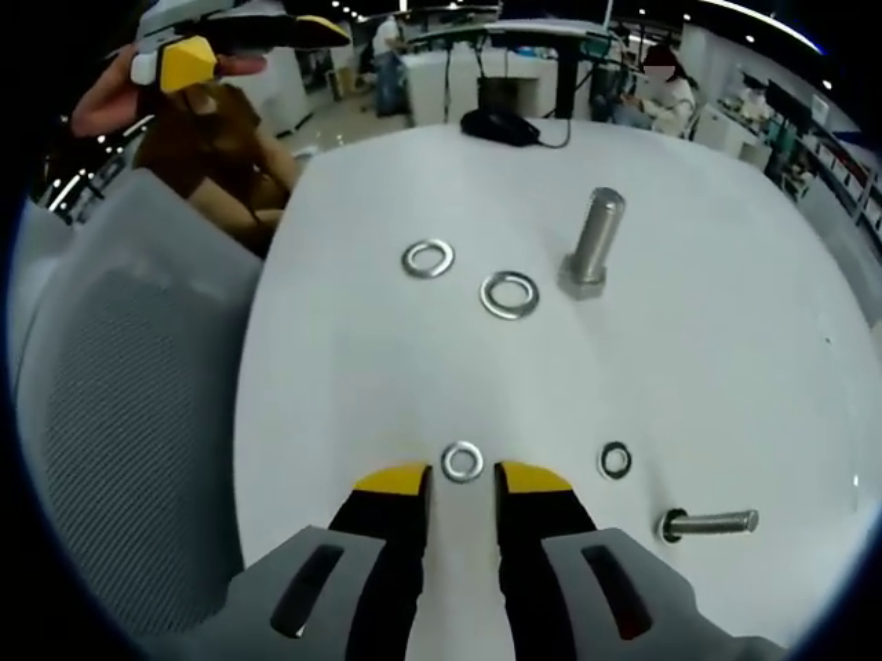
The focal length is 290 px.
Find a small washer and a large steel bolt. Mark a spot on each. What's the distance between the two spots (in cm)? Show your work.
Small washer: pixel (465, 462), depth ≈ 12.6 cm
Large steel bolt: pixel (593, 244), depth ≈ 13.9 cm
Offset across the image ≈ 12.8 cm
Depth offset = 13.9 − 12.6 = 1.3 cm
Total distance = √(offset across the image² + depth offset²) = √(12.8² + 1.3²) = 12.9 cm
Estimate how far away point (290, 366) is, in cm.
16.0
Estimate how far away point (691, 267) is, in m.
0.177
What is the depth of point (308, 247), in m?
0.220
